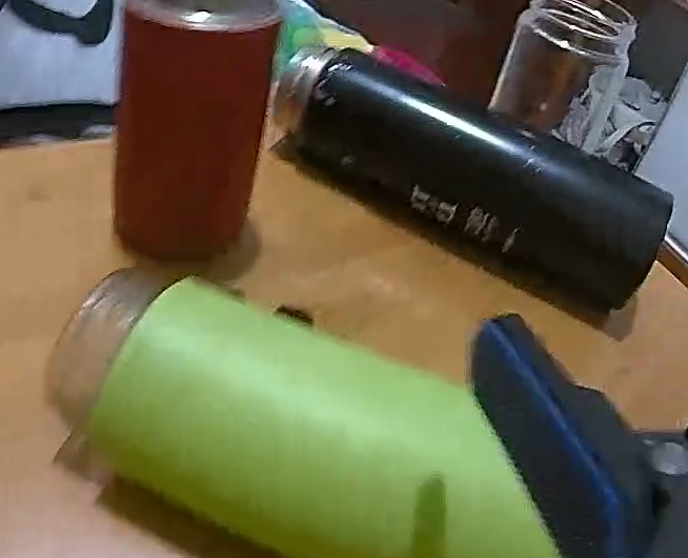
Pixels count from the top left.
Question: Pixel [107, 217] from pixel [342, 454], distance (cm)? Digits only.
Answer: 18.0

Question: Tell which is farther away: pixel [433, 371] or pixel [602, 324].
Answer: pixel [602, 324]

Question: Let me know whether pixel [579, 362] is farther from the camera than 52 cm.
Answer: no

